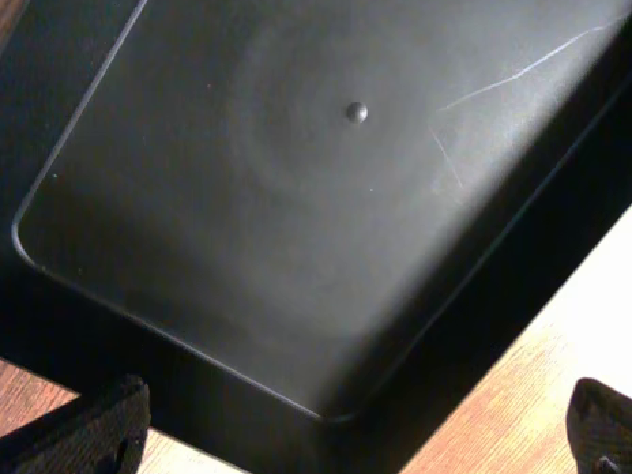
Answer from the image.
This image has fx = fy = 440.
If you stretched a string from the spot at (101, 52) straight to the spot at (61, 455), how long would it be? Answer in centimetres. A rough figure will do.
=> That's roughly 14 centimetres.
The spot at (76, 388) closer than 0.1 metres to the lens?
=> No.
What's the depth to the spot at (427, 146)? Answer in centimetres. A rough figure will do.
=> Roughly 18 centimetres from the viewpoint.
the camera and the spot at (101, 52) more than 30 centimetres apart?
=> No.
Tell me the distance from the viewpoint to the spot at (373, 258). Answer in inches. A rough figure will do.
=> 8 inches or so.
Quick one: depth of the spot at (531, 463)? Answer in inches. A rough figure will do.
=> Somewhere near 9 inches.
